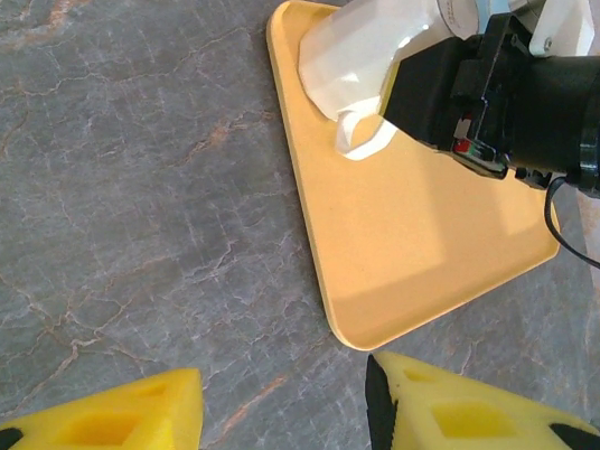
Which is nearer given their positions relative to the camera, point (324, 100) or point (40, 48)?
point (40, 48)

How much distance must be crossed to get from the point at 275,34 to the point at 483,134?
0.180 metres

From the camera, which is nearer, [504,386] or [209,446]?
[209,446]

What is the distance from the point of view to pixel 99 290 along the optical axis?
0.231 m

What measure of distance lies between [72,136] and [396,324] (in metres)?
0.275

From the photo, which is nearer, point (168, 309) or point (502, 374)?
point (168, 309)

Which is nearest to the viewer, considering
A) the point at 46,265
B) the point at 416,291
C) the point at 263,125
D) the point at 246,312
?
the point at 46,265

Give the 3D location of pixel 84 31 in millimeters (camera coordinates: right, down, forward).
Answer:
(-124, -111, 242)

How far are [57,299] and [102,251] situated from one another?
33 mm

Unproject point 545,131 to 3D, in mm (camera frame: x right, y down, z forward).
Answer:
(115, -44, 210)

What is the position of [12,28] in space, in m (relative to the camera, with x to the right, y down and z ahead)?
(-0.151, -0.103, 0.219)

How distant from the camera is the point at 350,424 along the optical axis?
0.328 m

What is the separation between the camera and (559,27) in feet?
0.742

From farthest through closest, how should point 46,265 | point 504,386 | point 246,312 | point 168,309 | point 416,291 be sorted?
point 504,386, point 416,291, point 246,312, point 168,309, point 46,265

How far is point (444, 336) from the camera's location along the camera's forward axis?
1.341 feet

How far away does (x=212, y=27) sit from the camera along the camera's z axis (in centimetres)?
29.5

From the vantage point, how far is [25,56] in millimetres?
222

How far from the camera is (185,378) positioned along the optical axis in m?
0.082

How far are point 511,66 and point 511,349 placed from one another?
0.352 metres

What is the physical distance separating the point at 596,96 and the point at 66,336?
0.272 metres

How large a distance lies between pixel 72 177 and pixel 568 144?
0.806 ft

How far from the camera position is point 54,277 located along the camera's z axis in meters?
0.218

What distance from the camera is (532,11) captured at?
9.28 inches
